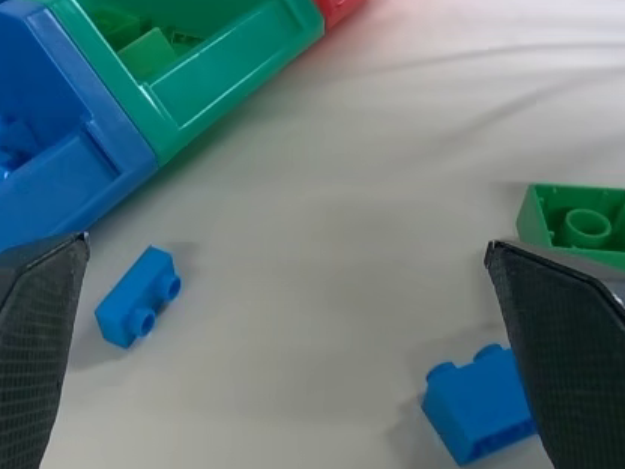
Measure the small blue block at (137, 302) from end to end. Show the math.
True size ≈ 3.2 cm
Edges: (107, 338), (171, 263)
Size in pixels = √((171 − 107)² + (338 − 263)²) = 99 px
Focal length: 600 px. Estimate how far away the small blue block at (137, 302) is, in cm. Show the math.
Distance = focal length × true size ÷ size in pixels = 600 × 3.2 ÷ 99 = 19.4 cm
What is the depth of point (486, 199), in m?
0.228
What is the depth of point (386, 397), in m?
0.169
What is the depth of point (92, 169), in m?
0.193
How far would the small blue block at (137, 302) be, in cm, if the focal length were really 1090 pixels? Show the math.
Distance = focal length × true size ÷ size in pixels = 1090 × 3.2 ÷ 99 = 35.2 cm
